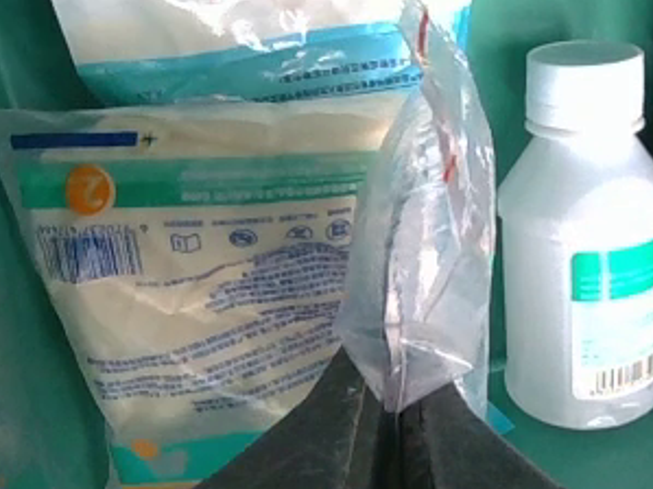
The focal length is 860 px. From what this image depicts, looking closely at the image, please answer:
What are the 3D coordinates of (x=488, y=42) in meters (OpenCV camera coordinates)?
(0.043, -0.053, 0.224)

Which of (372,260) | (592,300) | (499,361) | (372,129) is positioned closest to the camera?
(372,260)

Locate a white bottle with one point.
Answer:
[586,239]

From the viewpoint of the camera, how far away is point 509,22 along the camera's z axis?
223mm

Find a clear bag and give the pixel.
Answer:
(424,221)

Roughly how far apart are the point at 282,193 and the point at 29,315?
0.206 feet

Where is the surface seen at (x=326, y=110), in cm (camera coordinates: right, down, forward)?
(0.0, -2.7, 17.3)

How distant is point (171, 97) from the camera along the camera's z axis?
18.0 cm

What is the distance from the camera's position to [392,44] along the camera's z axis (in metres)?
0.187

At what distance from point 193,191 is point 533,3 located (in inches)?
4.32

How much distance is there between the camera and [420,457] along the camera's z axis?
3.65 inches

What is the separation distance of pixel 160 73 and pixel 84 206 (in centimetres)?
3.1

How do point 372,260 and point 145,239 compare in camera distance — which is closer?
point 372,260

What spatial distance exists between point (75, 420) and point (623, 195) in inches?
5.56

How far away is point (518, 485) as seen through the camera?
0.270 ft

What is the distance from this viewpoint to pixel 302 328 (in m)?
0.189

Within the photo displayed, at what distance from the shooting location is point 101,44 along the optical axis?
0.175 metres

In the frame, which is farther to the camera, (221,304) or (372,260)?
(221,304)

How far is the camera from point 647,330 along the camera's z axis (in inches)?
8.59
